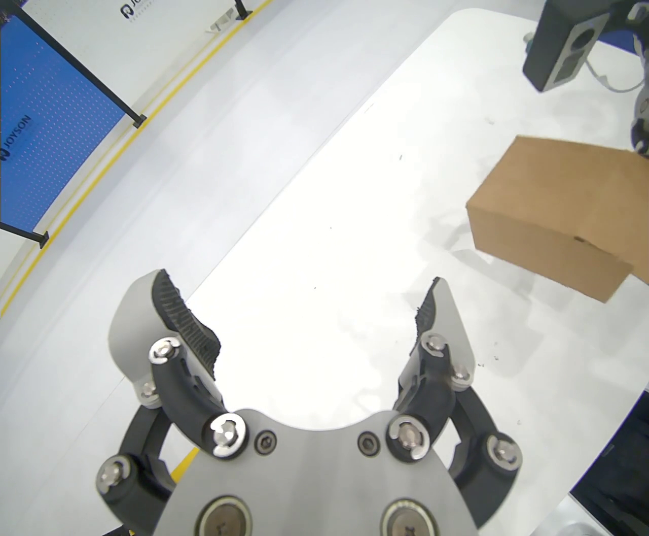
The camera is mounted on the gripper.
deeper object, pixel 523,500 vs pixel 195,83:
pixel 195,83
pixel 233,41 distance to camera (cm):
204
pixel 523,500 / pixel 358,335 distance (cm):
27
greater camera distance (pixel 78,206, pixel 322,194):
pixel 78,206
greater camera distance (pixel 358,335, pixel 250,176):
pixel 250,176
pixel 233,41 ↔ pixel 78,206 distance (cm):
201
